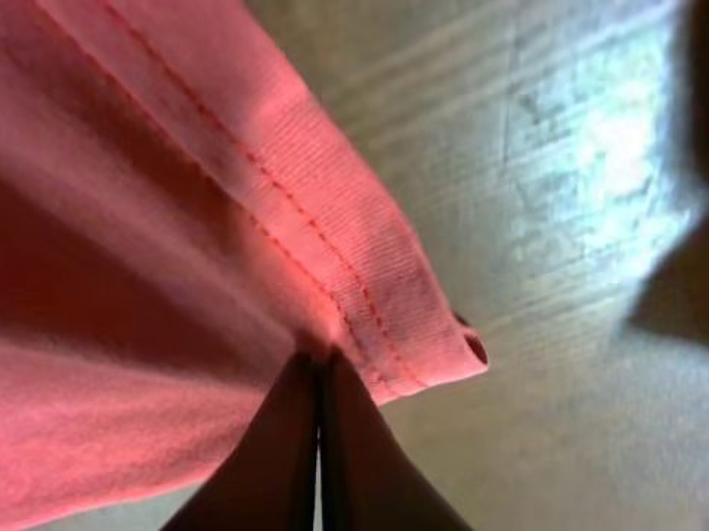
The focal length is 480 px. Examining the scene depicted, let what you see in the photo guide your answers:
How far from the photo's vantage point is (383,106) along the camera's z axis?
68 mm

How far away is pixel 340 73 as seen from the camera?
0.065m

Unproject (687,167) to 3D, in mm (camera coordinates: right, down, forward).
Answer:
(51, -15, 77)

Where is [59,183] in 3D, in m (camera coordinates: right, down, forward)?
(-0.045, -0.012, 0.069)

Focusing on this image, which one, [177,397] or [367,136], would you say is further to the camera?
[177,397]

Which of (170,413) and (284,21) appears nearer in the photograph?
(284,21)

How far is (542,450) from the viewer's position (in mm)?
122

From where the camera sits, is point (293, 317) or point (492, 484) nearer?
point (293, 317)

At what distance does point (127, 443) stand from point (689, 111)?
12.6cm

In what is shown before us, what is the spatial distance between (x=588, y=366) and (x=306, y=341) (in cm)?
6.0

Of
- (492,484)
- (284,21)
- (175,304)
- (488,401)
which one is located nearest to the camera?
(284,21)

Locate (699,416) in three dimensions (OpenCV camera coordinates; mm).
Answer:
(80, 35, 118)

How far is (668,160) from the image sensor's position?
77 mm

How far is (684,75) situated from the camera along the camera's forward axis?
0.069 m

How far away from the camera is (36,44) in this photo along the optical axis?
5.8 cm

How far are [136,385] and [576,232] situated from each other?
8.8 cm

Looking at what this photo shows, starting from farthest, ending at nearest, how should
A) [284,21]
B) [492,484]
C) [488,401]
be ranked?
[492,484], [488,401], [284,21]

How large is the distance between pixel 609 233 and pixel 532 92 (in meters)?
0.030

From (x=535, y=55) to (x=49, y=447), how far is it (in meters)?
0.128

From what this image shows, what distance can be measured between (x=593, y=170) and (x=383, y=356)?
0.049m

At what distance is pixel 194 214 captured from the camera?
0.075m

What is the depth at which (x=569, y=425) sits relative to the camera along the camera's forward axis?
4.60 inches

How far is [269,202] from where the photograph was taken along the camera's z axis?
0.250 feet
